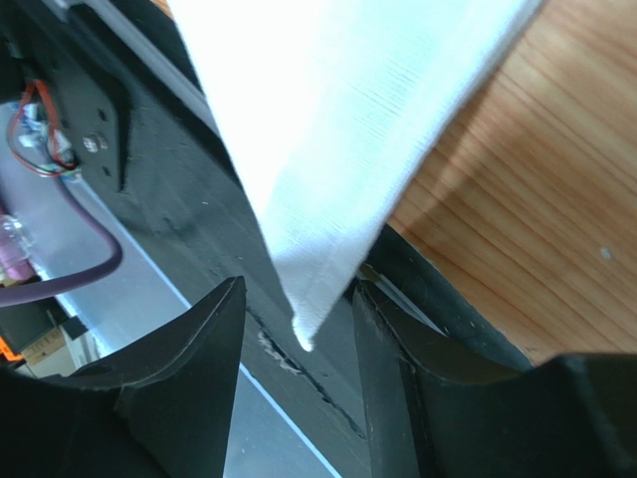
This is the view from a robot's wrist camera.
<question>How far back from the lens is the point at 509,180?</question>
<answer>9.7cm</answer>
<question>How far back from the lens is the point at 66,161?</question>
<answer>25.9cm</answer>
<question>How far back from the lens is the point at 157,230?</question>
<answer>23.4cm</answer>
<question>How far back from the lens is the point at 70,156?</question>
<answer>26.0cm</answer>
<question>How far back from the lens is the point at 466,341?</question>
<answer>15.6cm</answer>
